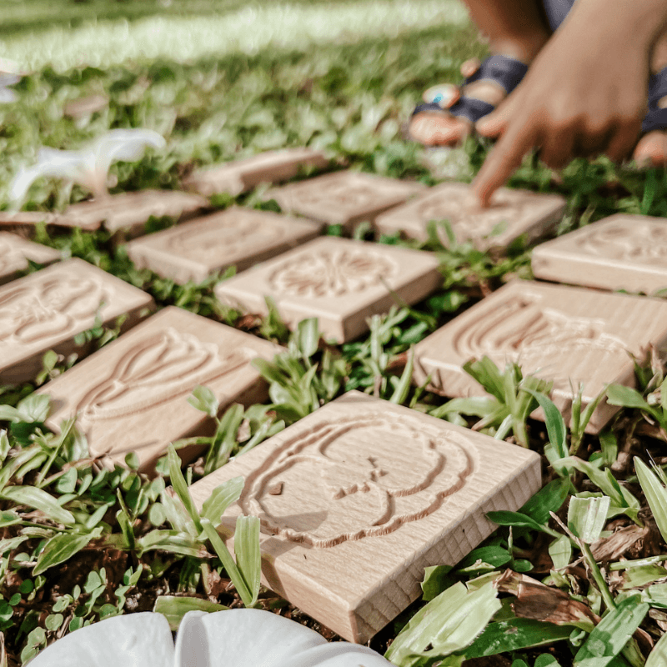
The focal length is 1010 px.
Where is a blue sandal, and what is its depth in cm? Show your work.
Position in the image: (492, 73)
Opposite edges: (412, 116), (522, 63)
Size in pixels = √((522 - 412)² + (116 - 63)²) = 122 px
Actual size ≈ 8.5 cm
Depth = focal length · actual size / size in pixels = 1010 · 8.5 / 122 = 70.4 cm
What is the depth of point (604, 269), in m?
0.52
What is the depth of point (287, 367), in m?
0.48
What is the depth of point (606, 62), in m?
0.58
